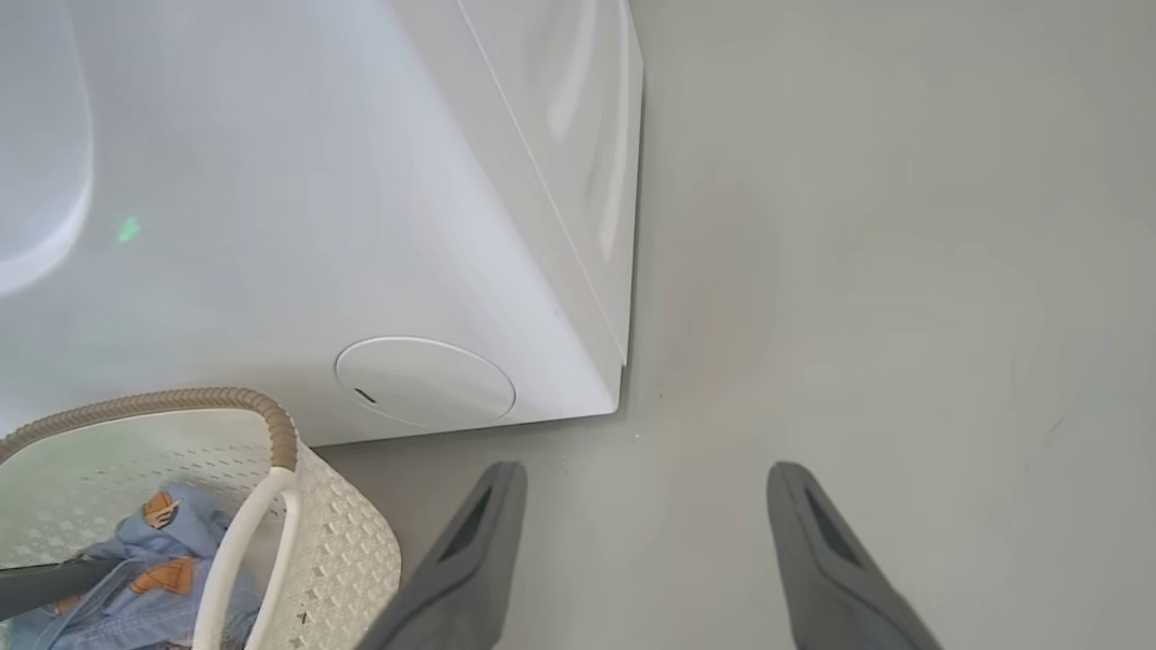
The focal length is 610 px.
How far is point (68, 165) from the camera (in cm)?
23.9
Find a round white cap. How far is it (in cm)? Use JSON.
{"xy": [424, 379], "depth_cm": 37.1}
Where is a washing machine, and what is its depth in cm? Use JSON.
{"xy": [330, 183], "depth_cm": 23.8}
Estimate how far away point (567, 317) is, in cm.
31.7
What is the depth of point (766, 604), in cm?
32.7
